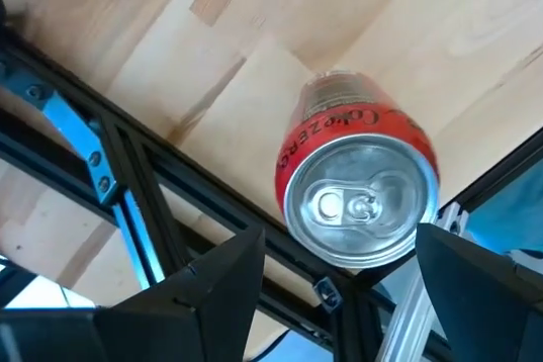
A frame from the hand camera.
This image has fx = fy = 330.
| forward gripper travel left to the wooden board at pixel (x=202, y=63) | 12.4 cm |
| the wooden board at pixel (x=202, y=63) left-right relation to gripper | left |
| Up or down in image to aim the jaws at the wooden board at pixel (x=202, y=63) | up |
